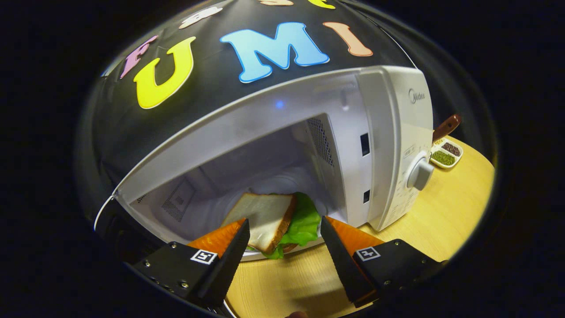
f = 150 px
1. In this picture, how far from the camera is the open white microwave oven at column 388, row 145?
97 mm
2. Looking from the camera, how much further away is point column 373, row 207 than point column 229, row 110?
59 mm
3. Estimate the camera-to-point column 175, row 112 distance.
368 mm
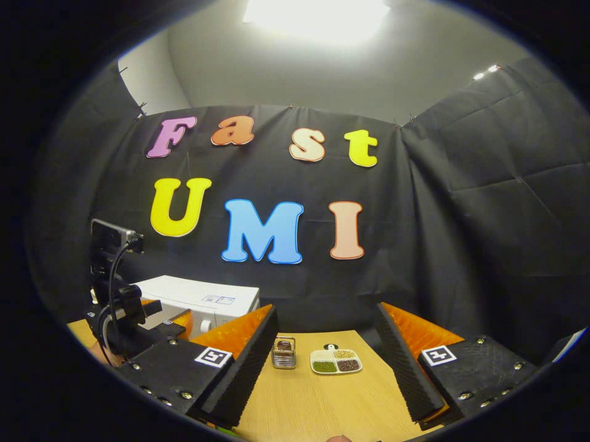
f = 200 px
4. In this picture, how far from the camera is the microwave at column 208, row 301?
488 mm
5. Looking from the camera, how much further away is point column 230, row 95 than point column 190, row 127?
933 mm
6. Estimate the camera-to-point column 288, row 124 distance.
964 mm
